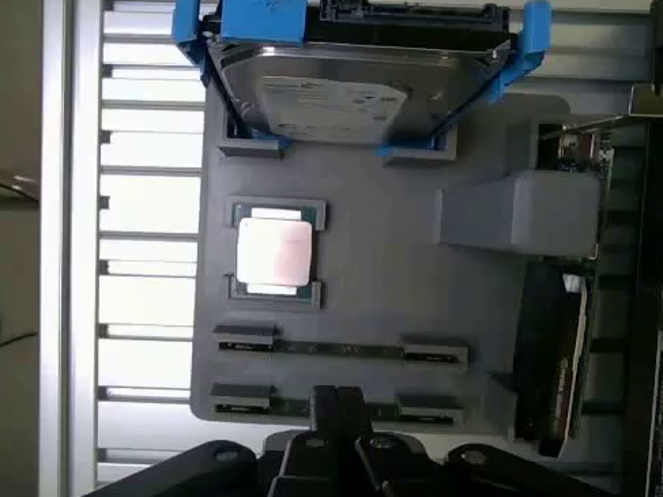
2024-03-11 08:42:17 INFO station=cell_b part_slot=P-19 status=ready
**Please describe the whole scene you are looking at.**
A grey board with raised holders sits on a ribbed, silvery metal surface. It carries computer parts, including a hard drive with blue brackets at the top, a square processor on the left and two long, thin memory sticks lower down. My black gripper reaches in from the bottom edge.

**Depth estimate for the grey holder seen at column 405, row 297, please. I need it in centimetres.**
Approximately 32.5 cm.

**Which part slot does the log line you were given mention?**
The log line gives the part slot as P-19.

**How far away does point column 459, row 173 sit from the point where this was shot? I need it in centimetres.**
Approximately 32.4 cm.

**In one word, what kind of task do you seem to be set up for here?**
Assembly

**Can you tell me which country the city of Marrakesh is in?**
Marrakesh is in Morocco.

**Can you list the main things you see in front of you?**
Hard drive, processor, memory sticks, circuit card, grey holders, black gripper

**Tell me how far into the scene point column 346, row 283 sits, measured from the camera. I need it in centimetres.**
Approximately 32.3 cm.

